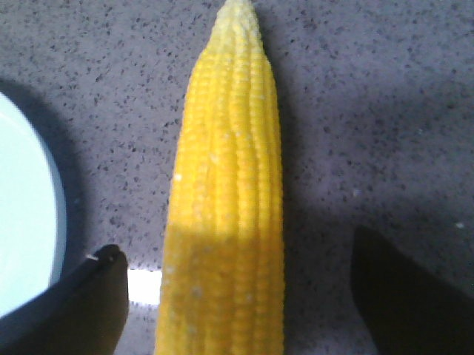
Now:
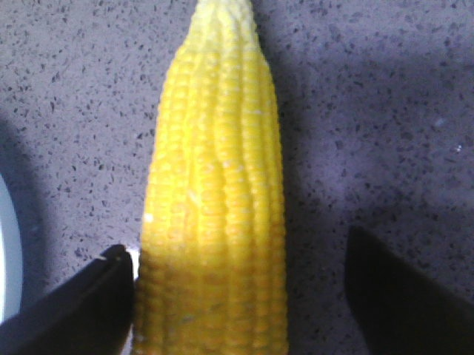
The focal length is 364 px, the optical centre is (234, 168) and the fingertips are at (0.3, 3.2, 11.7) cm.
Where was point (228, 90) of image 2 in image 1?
[240, 80]
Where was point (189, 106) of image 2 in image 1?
[211, 91]
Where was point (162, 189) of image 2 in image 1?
[189, 154]
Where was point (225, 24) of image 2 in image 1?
[238, 32]
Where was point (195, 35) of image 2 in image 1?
[215, 41]
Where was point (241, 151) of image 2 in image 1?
[249, 125]
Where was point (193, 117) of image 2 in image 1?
[213, 100]
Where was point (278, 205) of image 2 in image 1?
[277, 172]
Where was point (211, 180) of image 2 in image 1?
[226, 145]
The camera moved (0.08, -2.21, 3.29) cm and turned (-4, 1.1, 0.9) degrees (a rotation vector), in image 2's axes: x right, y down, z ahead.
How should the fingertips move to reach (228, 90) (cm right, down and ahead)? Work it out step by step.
In image 1: (240, 80)
Lens distortion: small
Corrected for the turn = (240, 80) rotated by (4, -1.1, -0.9) degrees = (231, 53)
Parallax in y = 53 − 90 = -37 px
Pixels from centre = 53 − 168 = -115 px
Depth = (focal length × move down − pixels from centre × move ahead) ÷ parallax = (364 × (-2.21) − (-115) × 3.29) ÷ (-37) = (-804.44 − (-378.35)) ÷ (-37) = -426.09 ÷ (-37) = 11.5 cm
Right of the camera = (x − centre x) × depth ÷ focal length = (228 − 234) × 11.5 ÷ 364 = -0.2 cm
Down from the camera = (y − centre y) × depth ÷ focal length = (90 − 168) × 11.5 ÷ 364 = -2.5 cm
From the fingertips = (right, down, depth) − fingertips = (-0.2, -2.5, 11.5) − (0.3, 3.2, 11.7) = (-0.5, -5.7, -0.2) cm
Is that point where the fingertips would close? no
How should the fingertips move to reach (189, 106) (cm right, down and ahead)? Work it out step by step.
In image 1: (211, 91)
Lens distortion: small
Corrected for the turn = (211, 91) rotated by (4, -1.1, -0.9) degrees = (202, 64)
Parallax in y = 64 − 106 = -42 px
Pixels from centre = 64 − 168 = -104 px
Depth = (focal length × move down − pixels from centre × move ahead) ÷ parallax = (364 × (-2.21) − (-104) × 3.29) ÷ (-42) = (-804.44 − (-342.16)) ÷ (-42) = -462.28 ÷ (-42) = 11.0 cm
Right of the camera = (x − centre x) × depth ÷ focal length = (189 − 234) × 11.0 ÷ 364 = -1.4 cm
Down from the camera = (y − centre y) × depth ÷ focal length = (106 − 168) × 11.0 ÷ 364 = -1.9 cm
From the fingertips = (right, down, depth) − fingertips = (-1.4, -1.9, 11.0) − (0.3, 3.2, 11.7) = (-1.7, -5.1, -0.7) cm
Is that point where the fingertips would close? no
